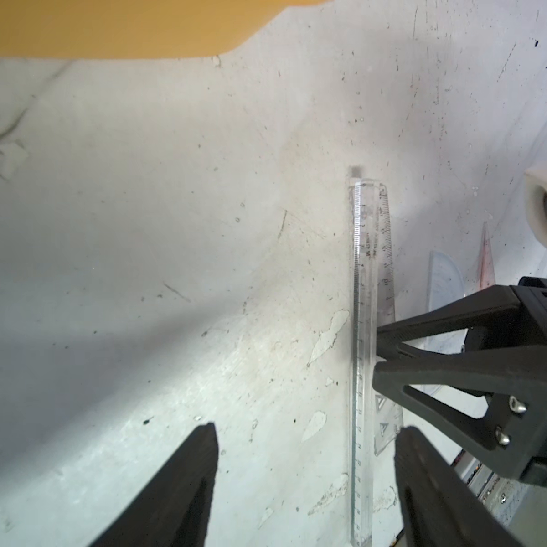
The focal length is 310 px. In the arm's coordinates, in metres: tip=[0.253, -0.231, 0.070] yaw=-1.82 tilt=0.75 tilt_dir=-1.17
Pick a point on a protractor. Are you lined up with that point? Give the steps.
Protractor: at (444, 284)
Going straight down, the gripper lands at: (239, 385)
Error right in the image ≈ 0.170 m
Error up in the image ≈ 0.033 m
Image right, in the arm's axes = (cos(yaw), sin(yaw)) = (cos(-1.82), sin(-1.82)) = (-0.247, -0.969)
Image up, in the arm's axes = (-sin(yaw), cos(yaw)) = (0.969, -0.247)
Move = error right * image right + error up * image up = 0.170 * (-0.247, -0.969) + 0.033 * (0.969, -0.247) = (-0.010, -0.173) m
Goal = tip + move = (0.253, -0.231) + (-0.010, -0.173) = (0.243, -0.404) m
Distance to move = sqrt((-0.010)^2 + (-0.173)^2) = 0.173 m
Lined up (within 0.02 m)? 0.173 >= 0.02, so no
